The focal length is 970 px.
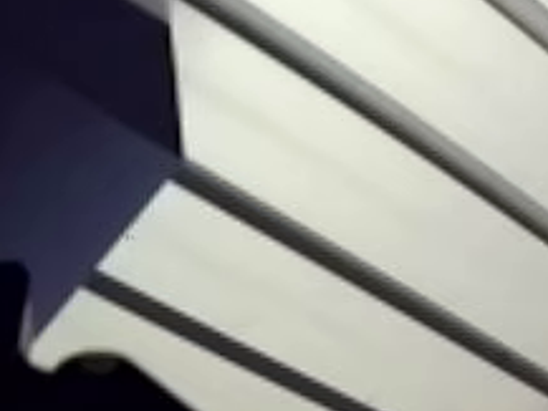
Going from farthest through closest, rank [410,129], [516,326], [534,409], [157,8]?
[534,409], [516,326], [410,129], [157,8]

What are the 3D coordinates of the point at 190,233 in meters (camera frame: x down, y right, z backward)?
(0.009, -0.026, -0.303)

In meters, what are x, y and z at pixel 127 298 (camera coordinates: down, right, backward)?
(0.031, -0.049, -0.320)

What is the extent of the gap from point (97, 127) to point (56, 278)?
0.040m

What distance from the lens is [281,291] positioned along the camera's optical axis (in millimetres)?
321

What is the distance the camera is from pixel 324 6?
0.869 ft

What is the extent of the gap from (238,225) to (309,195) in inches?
0.95

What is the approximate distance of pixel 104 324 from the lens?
1.048 ft

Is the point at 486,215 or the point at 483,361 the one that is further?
the point at 483,361

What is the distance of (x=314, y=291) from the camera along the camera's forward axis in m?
0.322

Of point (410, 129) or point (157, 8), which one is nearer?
point (157, 8)

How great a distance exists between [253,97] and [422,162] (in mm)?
59

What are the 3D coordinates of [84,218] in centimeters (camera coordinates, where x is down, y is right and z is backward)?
(0.3, -4.1, -20.9)

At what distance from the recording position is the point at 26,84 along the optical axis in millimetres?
191

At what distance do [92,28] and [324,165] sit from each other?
0.311 ft

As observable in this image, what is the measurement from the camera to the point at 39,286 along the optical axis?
8.56 inches

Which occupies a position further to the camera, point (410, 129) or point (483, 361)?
point (483, 361)

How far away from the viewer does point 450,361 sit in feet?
1.147

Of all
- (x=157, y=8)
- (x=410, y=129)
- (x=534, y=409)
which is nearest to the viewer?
(x=157, y=8)

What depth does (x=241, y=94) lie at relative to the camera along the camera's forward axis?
277 millimetres

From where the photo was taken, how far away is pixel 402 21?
27.1 cm

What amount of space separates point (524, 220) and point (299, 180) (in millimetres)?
84

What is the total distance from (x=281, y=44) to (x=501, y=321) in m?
0.134
